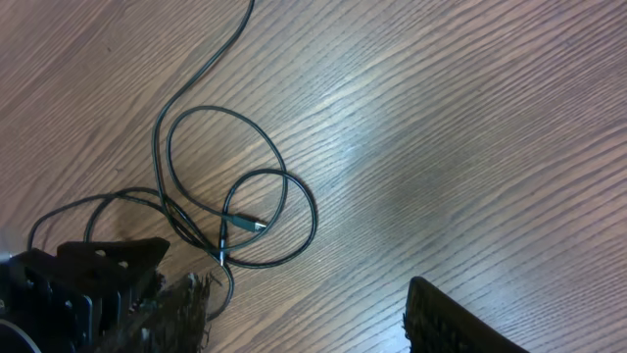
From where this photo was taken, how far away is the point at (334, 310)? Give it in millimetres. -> 339 millimetres.
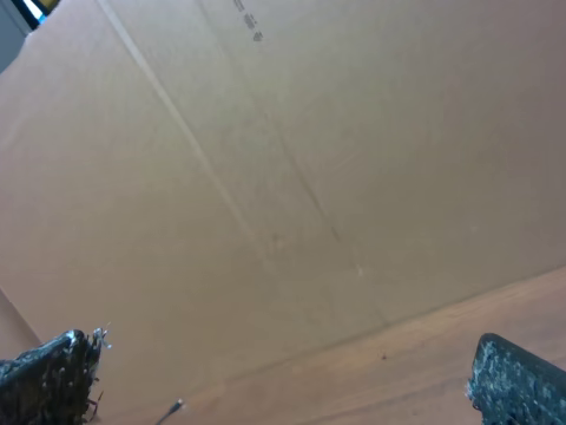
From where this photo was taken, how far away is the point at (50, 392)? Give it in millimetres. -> 77 millimetres.
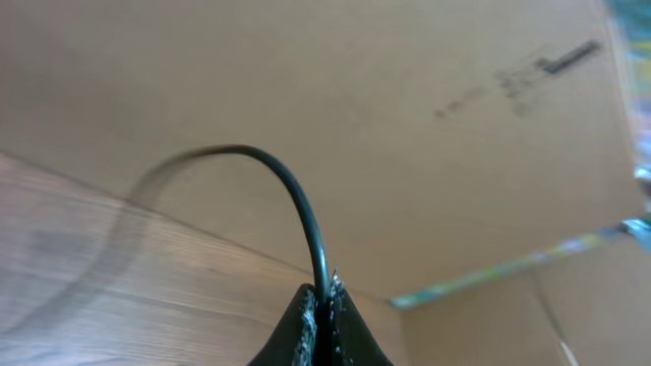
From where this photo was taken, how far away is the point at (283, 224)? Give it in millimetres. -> 717 millimetres.
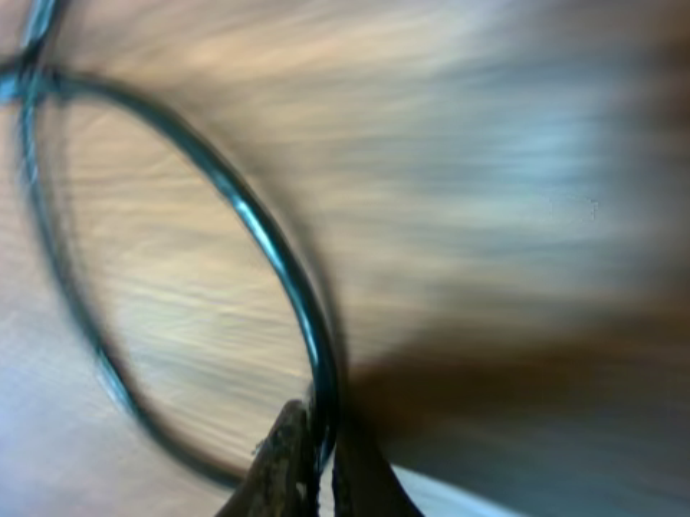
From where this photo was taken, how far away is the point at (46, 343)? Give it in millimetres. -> 167 millimetres.
